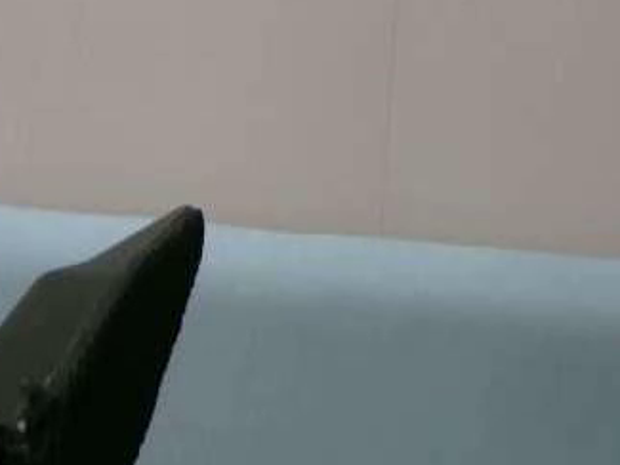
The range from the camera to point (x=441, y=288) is 0.641 m.
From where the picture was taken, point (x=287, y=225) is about 0.670 m away.
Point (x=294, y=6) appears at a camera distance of 0.628 m.
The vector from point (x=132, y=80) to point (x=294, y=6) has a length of 0.171 m.
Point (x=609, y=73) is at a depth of 0.639 m.
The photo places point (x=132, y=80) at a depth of 0.643 m.
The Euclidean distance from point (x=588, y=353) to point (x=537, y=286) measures 0.075 m.
